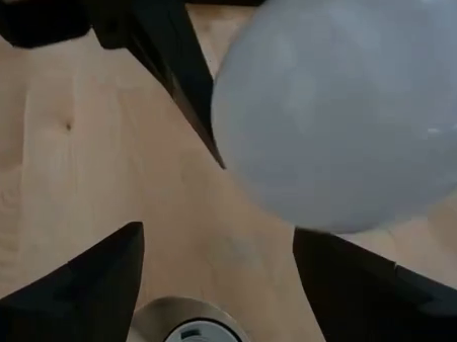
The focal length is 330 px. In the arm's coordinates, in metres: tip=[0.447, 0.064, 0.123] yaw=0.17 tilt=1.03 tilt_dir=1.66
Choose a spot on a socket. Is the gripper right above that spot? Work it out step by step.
Socket: at (189, 339)
Going straight down, the gripper lands at: (175, 330)
Error right in the image ≈ -0.001 m
Error up in the image ≈ -0.020 m
Image right, in the arm's axes = (cos(yaw), sin(yaw)) = (cos(0.17), sin(0.17)) = (0.986, 0.169)
Image up, in the arm's axes = (-sin(yaw), cos(yaw)) = (-0.169, 0.986)
Move = error right × image right + error up × image up = -0.001 × (0.986, 0.169) + (-0.020) × (-0.169, 0.986) = (0.002, -0.020) m
Goal = tip + move = (0.447, 0.064) + (0.002, -0.020) = (0.449, 0.044) m
Length of the move = √(0.002² + (-0.020)²) = 0.02010 m
Lined up (within 0.02 m)? 0.02010 ≥ 0.02, so no
